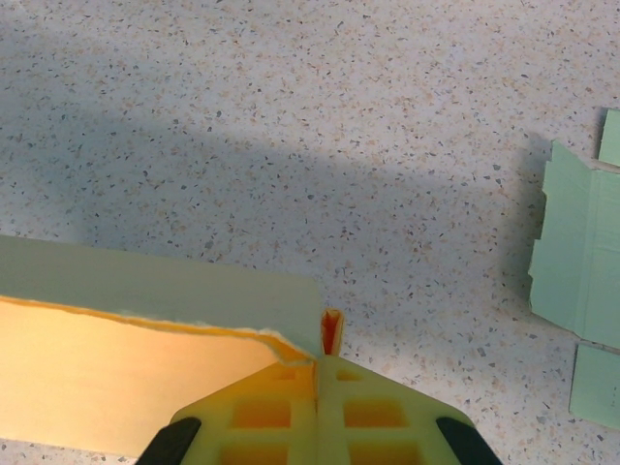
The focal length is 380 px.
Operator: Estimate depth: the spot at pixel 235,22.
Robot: ~25.5 cm
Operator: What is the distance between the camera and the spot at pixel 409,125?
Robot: ~23.0 cm
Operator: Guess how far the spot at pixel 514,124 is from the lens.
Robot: ~22.9 cm
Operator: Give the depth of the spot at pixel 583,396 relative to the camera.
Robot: ~18.4 cm
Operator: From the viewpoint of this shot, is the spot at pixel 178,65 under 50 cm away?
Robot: Yes
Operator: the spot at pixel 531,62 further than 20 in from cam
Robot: No
